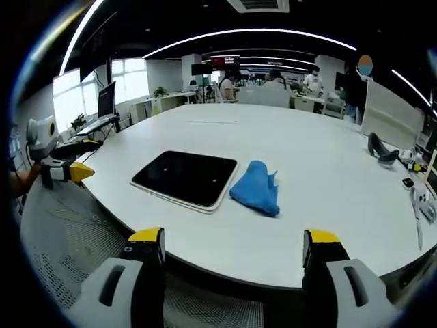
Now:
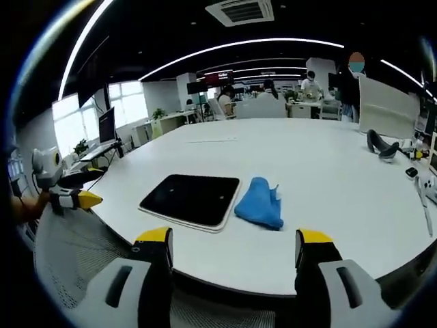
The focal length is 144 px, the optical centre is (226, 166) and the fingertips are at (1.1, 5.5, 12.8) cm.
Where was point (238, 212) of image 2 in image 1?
[234, 195]
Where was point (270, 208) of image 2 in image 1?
[267, 193]
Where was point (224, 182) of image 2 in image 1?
[220, 163]
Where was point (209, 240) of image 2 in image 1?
[202, 221]
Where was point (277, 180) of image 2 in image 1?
[276, 166]
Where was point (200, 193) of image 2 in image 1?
[195, 171]
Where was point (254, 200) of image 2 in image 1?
[251, 184]
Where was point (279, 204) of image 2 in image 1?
[276, 191]
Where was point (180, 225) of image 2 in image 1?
[173, 203]
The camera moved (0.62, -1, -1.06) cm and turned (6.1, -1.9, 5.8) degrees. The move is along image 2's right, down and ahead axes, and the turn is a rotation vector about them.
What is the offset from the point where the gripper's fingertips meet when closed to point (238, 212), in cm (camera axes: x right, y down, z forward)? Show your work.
In image 1: (234, 195)
Lens distortion: small
Corrected for the turn = (234, 195) rotated by (-6.1, 1.9, -5.8) degrees = (243, 210)
Parallax in x = 243 - 238 = 5 px, too small to triangulate
Estimated depth: about 24.2 cm
Right of the camera: about 2.2 cm
Down from the camera: about 8.1 cm
Offset = (right, down, depth) - fingertips = (2.2, 8.1, 24.2) - (1.1, 5.5, 12.8) = (1.1, 2.6, 11.4) cm
Between the fingers? no
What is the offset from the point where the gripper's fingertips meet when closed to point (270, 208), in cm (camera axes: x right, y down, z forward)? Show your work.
In image 1: (267, 193)
Lens distortion: small
Corrected for the turn = (267, 193) rotated by (-6.1, 1.9, -5.8) degrees = (277, 205)
Parallax in x = 277 - 270 = 7 px, too small to triangulate
Estimated depth: about 22.1 cm
Right of the camera: about 7.1 cm
Down from the camera: about 6.8 cm
Offset = (right, down, depth) - fingertips = (7.1, 6.8, 22.1) - (1.1, 5.5, 12.8) = (6.0, 1.3, 9.3) cm
Between the fingers? no
